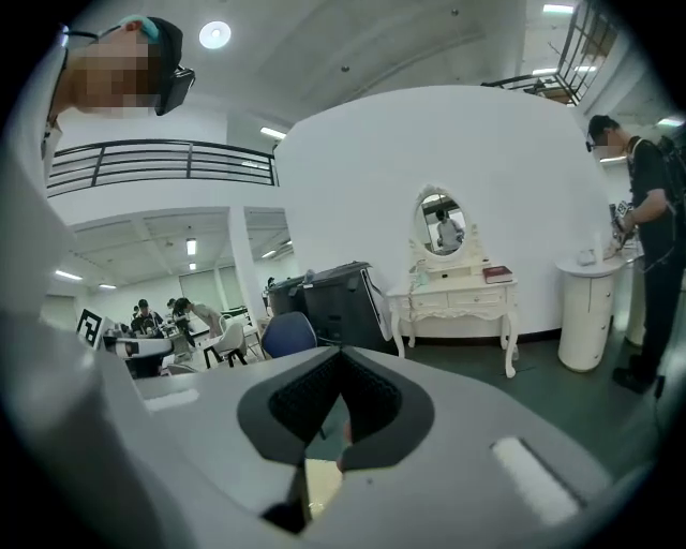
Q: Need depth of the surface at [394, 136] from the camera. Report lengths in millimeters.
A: around 1413 mm
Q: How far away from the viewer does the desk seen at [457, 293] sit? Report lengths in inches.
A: around 39.1 in
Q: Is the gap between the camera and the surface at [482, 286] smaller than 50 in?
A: yes
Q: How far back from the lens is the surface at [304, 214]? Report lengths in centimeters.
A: around 243.4 cm
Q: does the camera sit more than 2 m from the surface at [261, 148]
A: yes
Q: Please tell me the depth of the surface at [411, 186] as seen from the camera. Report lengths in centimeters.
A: around 142.8 cm
